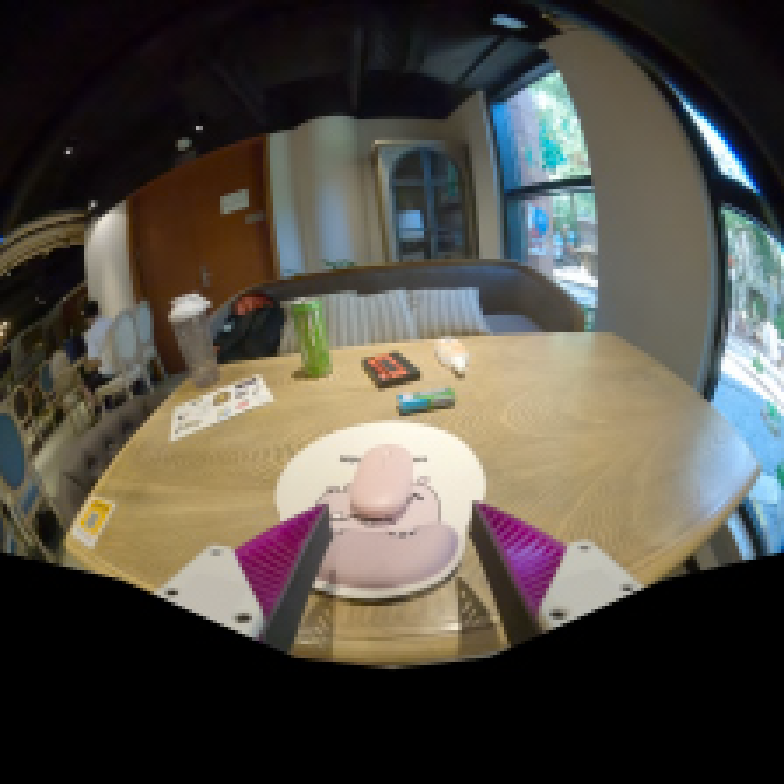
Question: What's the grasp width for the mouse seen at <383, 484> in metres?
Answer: 0.057

